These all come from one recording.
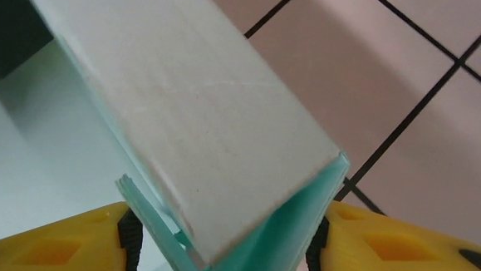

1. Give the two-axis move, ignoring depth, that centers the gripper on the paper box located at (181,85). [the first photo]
Getting the TCP in line with the paper box located at (181,85) takes 0.010m to the left and 0.040m up.
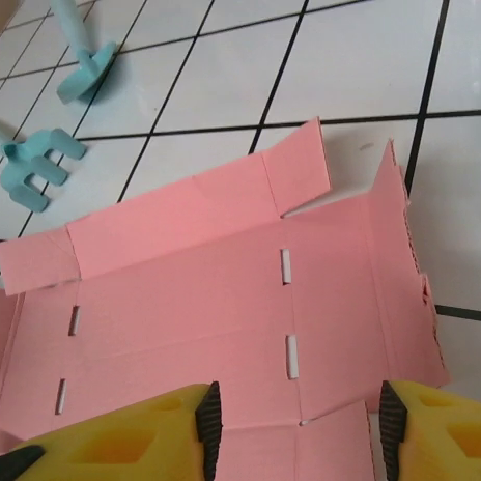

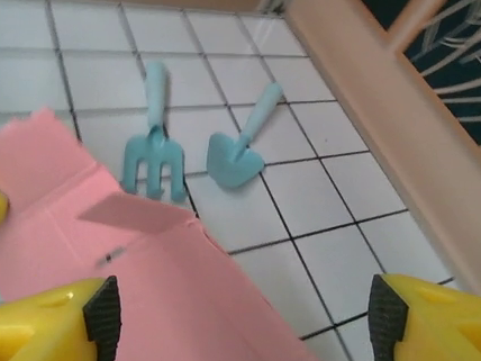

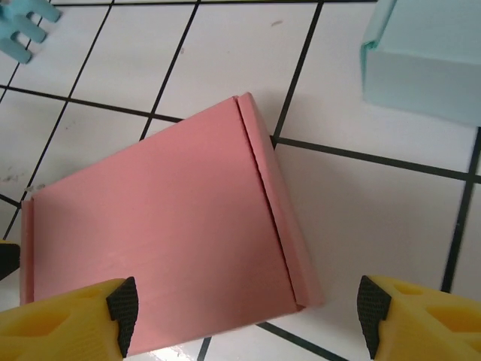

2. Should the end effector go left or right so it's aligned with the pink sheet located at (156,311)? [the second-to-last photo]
Measured against the claw, the pink sheet located at (156,311) lies left.
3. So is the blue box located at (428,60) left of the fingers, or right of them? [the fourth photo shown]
The blue box located at (428,60) is positioned to the gripper's right.
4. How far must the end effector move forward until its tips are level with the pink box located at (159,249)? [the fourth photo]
Along the tool axis, the pink box located at (159,249) sits beyond the tool tip by 0.043m.
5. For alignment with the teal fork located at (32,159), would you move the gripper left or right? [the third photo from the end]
The lateral correction needed for the teal fork located at (32,159) is to the left.
